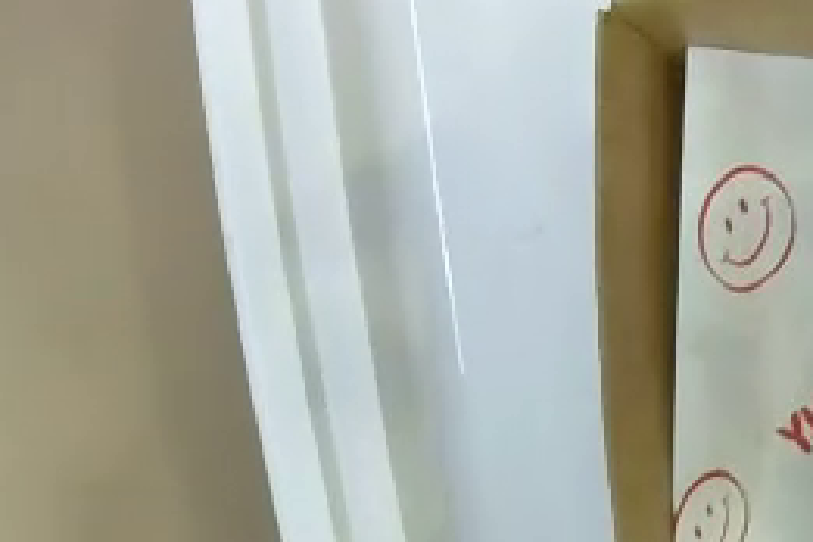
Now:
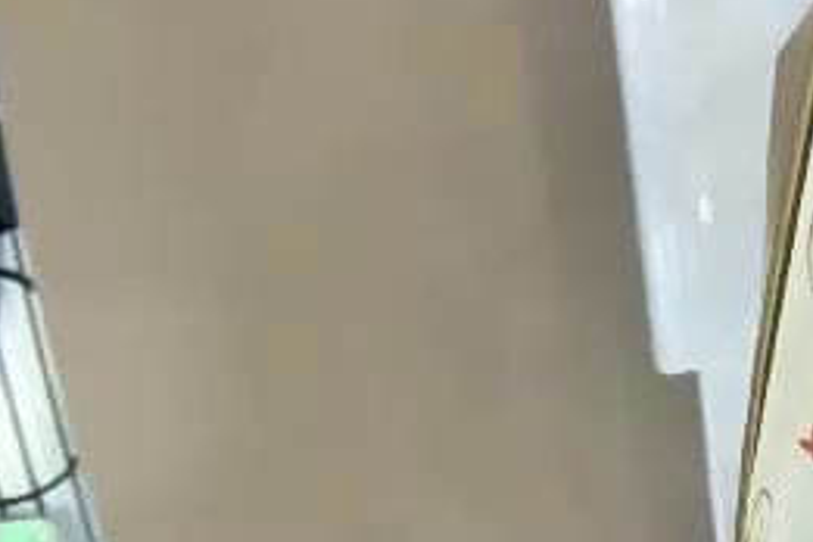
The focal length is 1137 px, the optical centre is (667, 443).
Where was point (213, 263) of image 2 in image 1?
out of view
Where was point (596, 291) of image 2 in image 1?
out of view
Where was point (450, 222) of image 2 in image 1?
[0, 404]
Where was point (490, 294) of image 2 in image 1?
out of view
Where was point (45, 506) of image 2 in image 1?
out of view
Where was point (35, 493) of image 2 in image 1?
out of view
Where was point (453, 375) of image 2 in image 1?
out of view
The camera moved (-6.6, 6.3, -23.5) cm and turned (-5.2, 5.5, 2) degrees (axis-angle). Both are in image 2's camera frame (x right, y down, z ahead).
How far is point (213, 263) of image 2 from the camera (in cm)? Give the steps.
In image 1: out of view, so can't triangulate
Depth ≈ 41.6 cm
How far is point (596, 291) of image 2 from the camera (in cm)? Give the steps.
In image 1: out of view, so can't triangulate
Depth ≈ 42.5 cm
